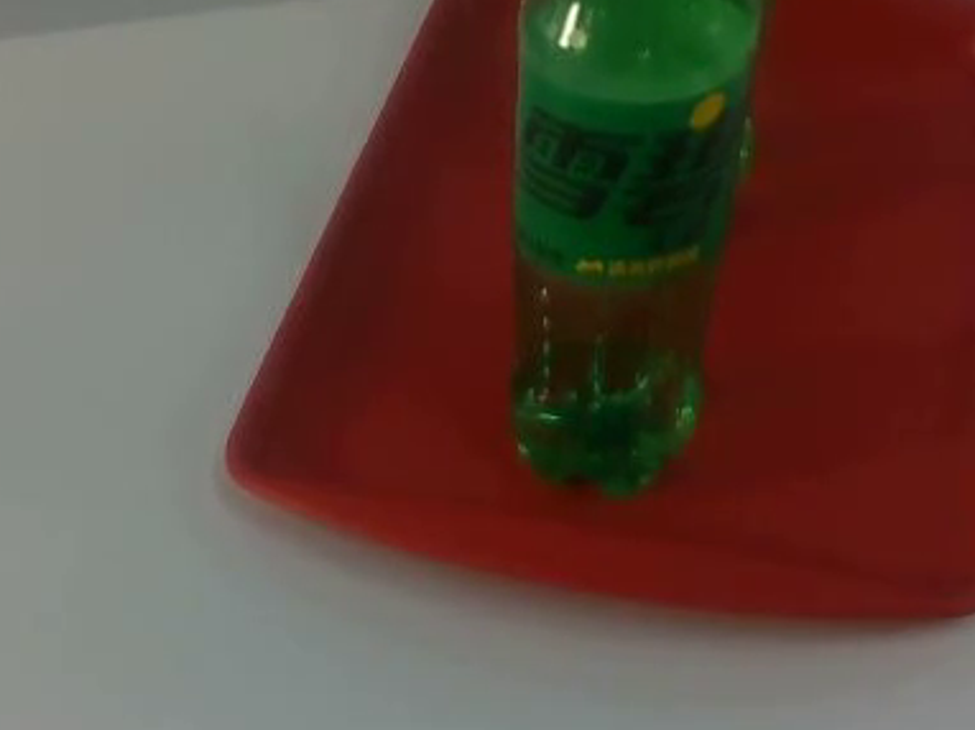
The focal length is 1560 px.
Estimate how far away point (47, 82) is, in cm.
70.0
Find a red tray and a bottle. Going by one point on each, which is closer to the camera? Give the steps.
Red tray: pixel (841, 488), depth ≈ 52.1 cm
Bottle: pixel (636, 26), depth ≈ 40.1 cm
Compare the depths: 40.1 < 52.1
Answer: bottle
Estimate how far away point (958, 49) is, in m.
0.667
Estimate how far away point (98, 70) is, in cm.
70.4
